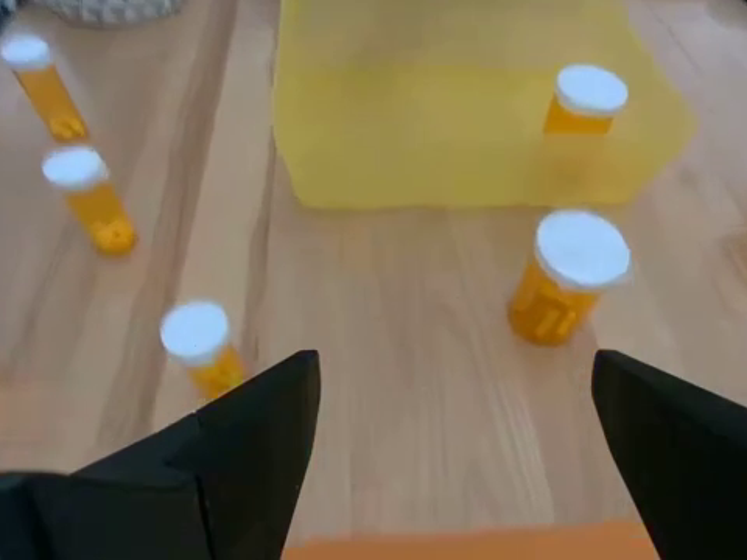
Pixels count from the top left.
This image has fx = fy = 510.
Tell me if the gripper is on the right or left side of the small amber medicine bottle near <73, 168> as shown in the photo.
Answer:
right
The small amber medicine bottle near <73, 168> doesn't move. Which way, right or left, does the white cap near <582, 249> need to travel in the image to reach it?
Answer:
left
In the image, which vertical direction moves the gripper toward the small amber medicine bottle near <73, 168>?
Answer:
up
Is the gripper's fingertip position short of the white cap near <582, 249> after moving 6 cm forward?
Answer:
Yes
